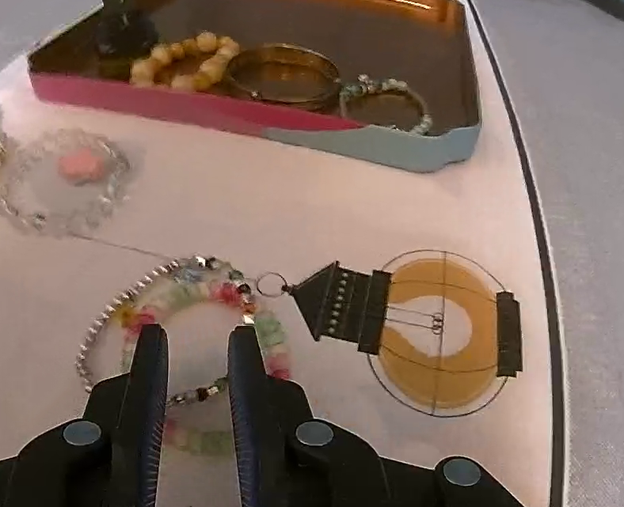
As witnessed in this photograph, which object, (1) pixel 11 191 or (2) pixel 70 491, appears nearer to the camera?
(2) pixel 70 491

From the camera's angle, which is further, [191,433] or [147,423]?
[191,433]

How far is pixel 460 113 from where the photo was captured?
0.813 ft

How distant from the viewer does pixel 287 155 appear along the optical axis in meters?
0.210

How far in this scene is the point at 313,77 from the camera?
0.257 metres

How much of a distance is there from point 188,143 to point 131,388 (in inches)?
5.79

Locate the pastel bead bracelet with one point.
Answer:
(192, 285)

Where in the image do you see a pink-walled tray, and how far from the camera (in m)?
[175, 105], 0.213 m

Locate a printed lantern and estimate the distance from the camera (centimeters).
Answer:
[439, 332], 15.5 centimeters

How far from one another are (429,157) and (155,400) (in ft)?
0.516

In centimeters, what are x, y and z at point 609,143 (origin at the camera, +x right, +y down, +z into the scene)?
(18.6, -5.9, 25.3)

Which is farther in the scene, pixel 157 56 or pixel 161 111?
pixel 157 56

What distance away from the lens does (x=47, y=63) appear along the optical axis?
0.245 m

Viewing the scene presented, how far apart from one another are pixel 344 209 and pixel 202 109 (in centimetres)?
8.1

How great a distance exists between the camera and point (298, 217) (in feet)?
0.605

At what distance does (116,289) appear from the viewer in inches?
5.98

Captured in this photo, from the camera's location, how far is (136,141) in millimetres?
208

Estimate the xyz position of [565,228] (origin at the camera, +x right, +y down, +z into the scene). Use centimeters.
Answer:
(11.4, -0.8, 19.6)

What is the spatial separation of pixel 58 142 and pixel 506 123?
0.235m

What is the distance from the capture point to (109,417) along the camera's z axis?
78mm
